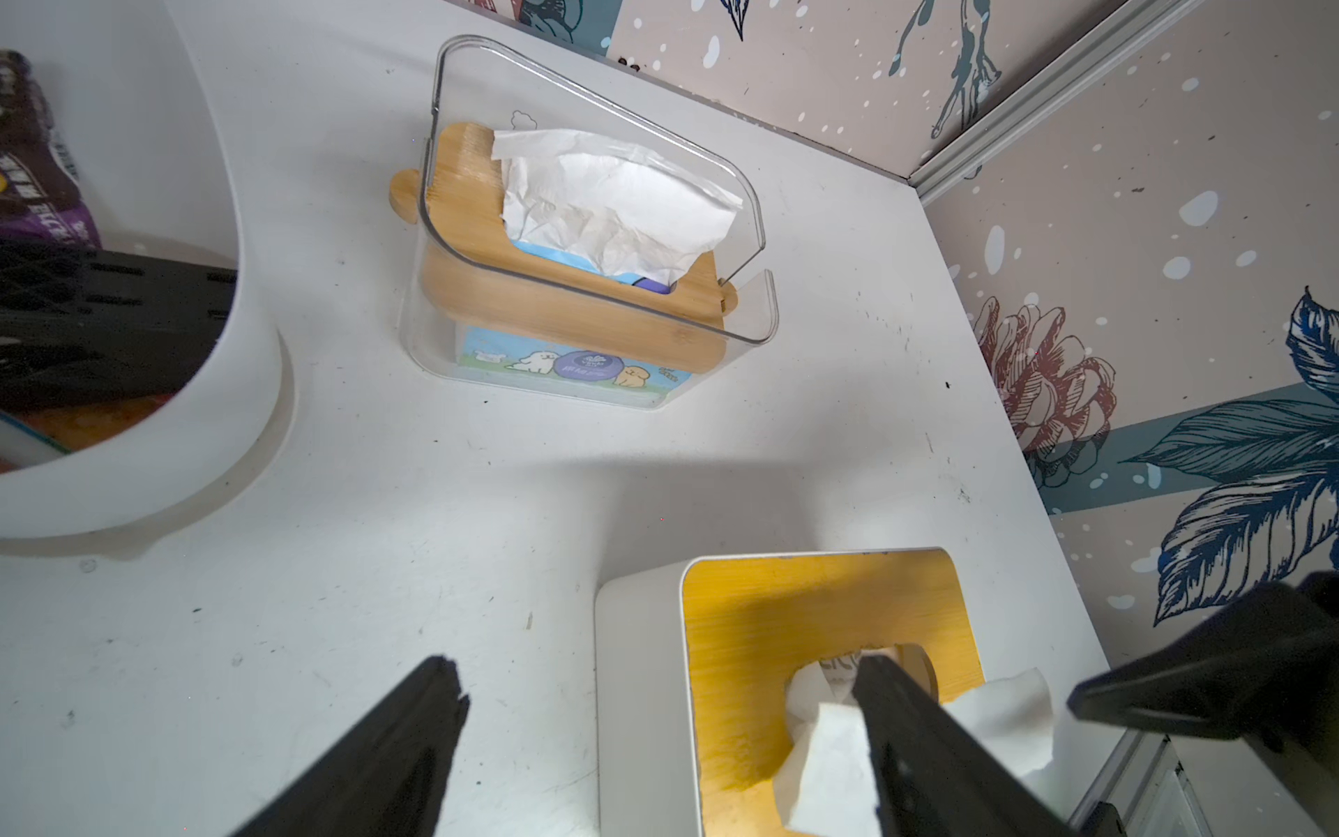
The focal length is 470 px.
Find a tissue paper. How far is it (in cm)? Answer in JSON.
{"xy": [602, 201], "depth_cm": 22.9}
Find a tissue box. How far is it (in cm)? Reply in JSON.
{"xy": [495, 300], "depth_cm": 20.4}
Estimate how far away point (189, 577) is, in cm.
18.7
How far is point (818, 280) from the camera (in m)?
0.500
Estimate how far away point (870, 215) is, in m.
0.618
